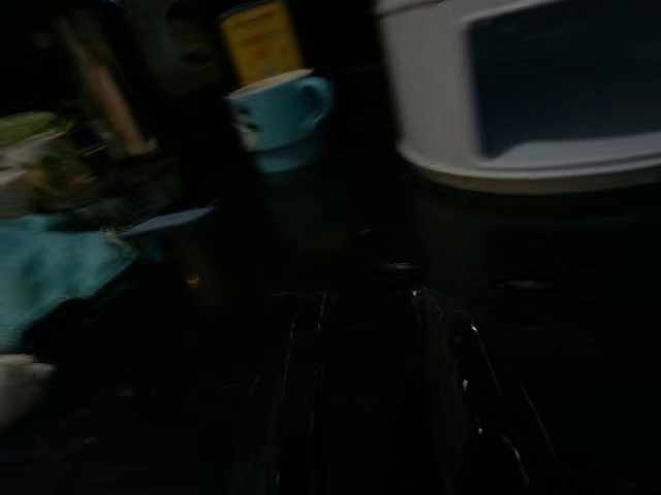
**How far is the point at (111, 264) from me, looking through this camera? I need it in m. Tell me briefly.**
0.306 meters, roughly.

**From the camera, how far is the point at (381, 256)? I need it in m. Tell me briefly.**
Close to 0.222 meters.

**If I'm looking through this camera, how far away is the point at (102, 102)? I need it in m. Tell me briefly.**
Somewhere near 0.427 meters.

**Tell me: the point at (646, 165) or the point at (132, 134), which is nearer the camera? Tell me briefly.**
That would be the point at (646, 165).

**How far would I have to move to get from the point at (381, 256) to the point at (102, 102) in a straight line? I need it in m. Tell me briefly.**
Looks like 0.366 meters.

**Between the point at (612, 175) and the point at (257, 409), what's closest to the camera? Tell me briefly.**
Closer: the point at (257, 409)

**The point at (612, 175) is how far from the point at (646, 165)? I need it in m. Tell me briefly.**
0.014 meters

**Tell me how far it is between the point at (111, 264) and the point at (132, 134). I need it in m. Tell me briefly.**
Around 0.197 meters, point to point.

